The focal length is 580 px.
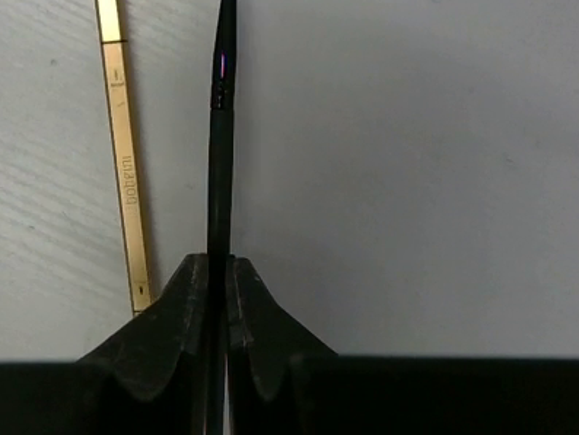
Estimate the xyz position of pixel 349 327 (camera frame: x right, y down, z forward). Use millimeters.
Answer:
(17, 32, 173)

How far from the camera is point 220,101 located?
15.0cm

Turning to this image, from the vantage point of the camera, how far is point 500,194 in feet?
0.554

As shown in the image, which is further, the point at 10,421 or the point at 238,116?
the point at 238,116

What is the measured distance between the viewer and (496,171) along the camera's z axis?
0.167 meters

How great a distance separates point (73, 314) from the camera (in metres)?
0.160

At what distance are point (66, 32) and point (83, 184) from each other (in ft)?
0.132

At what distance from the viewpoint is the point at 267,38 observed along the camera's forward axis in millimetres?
149

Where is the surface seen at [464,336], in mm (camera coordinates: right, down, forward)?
(51, 35, 178)

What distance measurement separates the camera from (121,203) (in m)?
0.152

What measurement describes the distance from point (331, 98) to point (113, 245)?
0.072 meters

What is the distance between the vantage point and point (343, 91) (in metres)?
0.155

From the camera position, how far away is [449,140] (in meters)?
0.163

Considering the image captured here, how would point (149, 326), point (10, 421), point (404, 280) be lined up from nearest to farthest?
point (10, 421) < point (149, 326) < point (404, 280)

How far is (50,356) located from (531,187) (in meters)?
0.146

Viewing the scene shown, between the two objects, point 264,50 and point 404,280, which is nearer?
point 264,50
